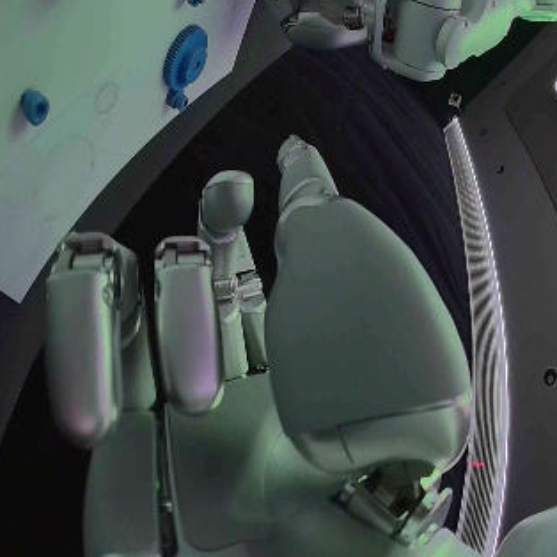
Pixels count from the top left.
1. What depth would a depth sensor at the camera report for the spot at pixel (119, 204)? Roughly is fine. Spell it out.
Twenty-six centimetres
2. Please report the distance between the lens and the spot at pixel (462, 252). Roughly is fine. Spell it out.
One hundred seventy-two centimetres
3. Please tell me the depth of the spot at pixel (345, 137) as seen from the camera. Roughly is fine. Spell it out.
One hundred seven centimetres
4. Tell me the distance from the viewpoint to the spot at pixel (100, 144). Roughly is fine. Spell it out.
Sixteen centimetres
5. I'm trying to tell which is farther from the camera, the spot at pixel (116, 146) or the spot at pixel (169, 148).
The spot at pixel (169, 148)
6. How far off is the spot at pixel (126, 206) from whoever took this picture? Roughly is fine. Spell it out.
Twenty-eight centimetres
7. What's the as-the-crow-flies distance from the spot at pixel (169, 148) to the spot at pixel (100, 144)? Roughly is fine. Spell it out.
Sixteen centimetres
